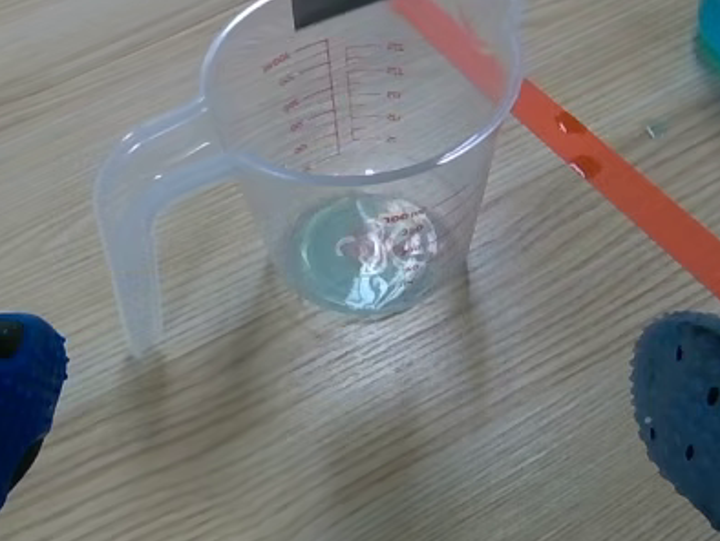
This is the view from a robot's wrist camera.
distance from camera to the spot at pixel [572, 167]? Roughly is fine. Spell it out.
thirty-one centimetres

From where this photo was taken, how far away is the spot at pixel [196, 479]? Roughly is fine. Spell it out.
twenty-three centimetres

Who's closer to the camera, the spot at pixel [600, 103] or the spot at pixel [289, 28]?
the spot at pixel [289, 28]

Compute the depth of the spot at pixel [441, 370] in camera coordinates. Roughly is fine. Spell it out.
twenty-five centimetres

What is the depth value of the spot at pixel [75, 450]? Roughly is fine. Spell it out.
twenty-four centimetres

